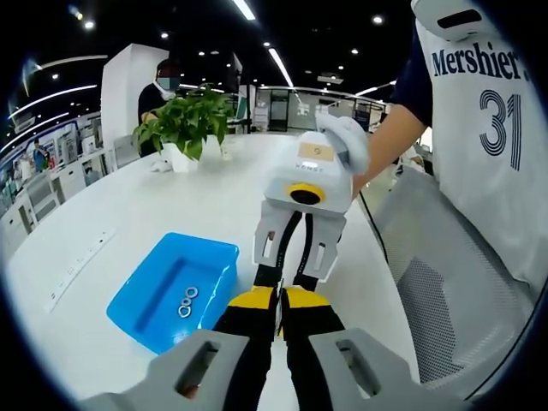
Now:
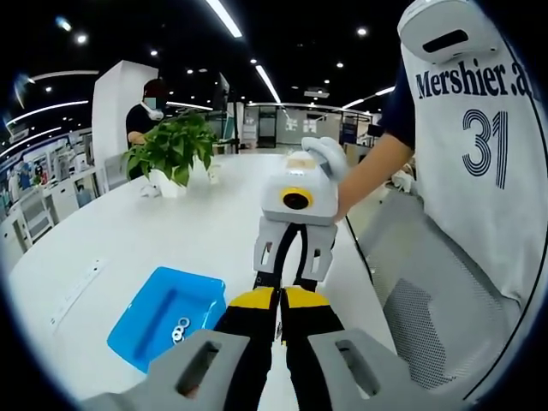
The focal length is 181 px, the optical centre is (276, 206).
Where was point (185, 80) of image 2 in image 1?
[196, 62]
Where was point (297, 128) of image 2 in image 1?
[309, 112]
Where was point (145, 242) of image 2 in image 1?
[155, 213]
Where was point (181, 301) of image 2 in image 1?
[190, 271]
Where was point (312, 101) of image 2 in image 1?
[325, 86]
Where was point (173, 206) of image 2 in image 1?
[184, 180]
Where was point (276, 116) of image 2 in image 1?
[288, 100]
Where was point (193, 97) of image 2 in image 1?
[204, 79]
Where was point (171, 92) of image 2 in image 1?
[182, 75]
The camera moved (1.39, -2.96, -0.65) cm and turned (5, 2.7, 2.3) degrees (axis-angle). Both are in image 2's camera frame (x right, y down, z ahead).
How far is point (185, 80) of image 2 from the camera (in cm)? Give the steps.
In image 1: (196, 62)
Lens distortion: too large to triangulate
Estimated depth ≈ 324.9 cm
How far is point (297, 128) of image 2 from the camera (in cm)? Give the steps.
In image 1: (309, 112)
Lens distortion: too large to triangulate
Estimated depth ≈ 539.4 cm
